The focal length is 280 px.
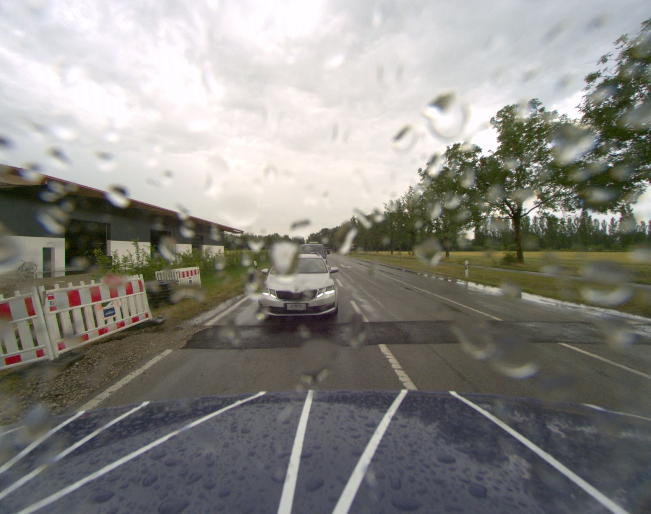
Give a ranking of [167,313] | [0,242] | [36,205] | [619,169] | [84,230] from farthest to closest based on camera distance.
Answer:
[84,230], [36,205], [0,242], [619,169], [167,313]

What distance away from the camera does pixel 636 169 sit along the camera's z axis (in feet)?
46.6

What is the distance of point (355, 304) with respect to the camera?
8.12 metres

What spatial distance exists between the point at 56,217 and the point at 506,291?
3471cm

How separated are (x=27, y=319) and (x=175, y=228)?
48359mm

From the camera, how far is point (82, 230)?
5162 centimetres

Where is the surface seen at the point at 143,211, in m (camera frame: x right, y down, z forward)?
(-25.48, -6.38, 36.95)

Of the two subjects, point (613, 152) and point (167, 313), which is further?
point (613, 152)

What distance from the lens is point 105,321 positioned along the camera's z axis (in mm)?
5955

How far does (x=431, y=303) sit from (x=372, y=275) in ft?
25.5

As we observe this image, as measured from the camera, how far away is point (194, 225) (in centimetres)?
5376

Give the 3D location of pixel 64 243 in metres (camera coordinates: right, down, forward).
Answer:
(-24.87, -1.30, 24.86)

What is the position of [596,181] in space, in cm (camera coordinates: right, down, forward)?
(1288, -361, 1380)

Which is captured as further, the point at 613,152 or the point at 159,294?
the point at 613,152

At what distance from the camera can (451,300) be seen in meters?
8.65

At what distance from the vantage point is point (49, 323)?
3.69 m

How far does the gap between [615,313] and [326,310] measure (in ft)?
24.1

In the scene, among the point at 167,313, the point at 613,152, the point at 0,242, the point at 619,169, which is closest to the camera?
the point at 167,313

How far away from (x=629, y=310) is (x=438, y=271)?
39.6ft

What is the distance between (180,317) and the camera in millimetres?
6713

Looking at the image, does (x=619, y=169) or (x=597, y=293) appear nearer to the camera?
(x=597, y=293)

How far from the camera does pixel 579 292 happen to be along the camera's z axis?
1103 cm

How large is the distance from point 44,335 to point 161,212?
3756cm
